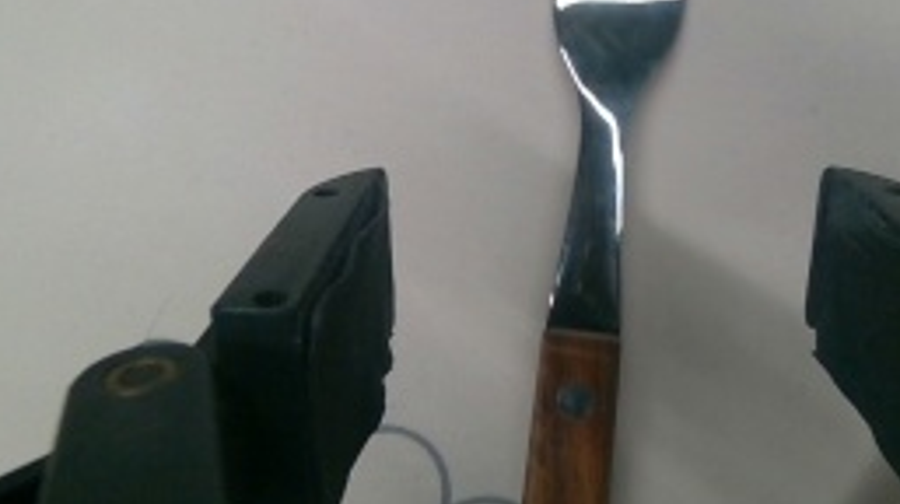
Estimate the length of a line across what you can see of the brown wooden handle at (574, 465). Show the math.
Physical size ≈ 1.2 cm
Endpoints: (530, 460), (607, 469)
Size in the image = √((607 - 530)² + (469 - 460)²) = 78 px
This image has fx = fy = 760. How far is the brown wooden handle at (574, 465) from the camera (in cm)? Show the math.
Depth = focal length × physical size / size in the image = 760 × 1.2 / 78 = 11.7 cm
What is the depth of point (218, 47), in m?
0.15
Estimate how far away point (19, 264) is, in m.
0.15
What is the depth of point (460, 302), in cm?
14.0
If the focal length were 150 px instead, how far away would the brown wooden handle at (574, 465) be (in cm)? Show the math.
Depth = focal length × physical size / size in the image = 150 × 1.2 / 78 = 2.3 cm
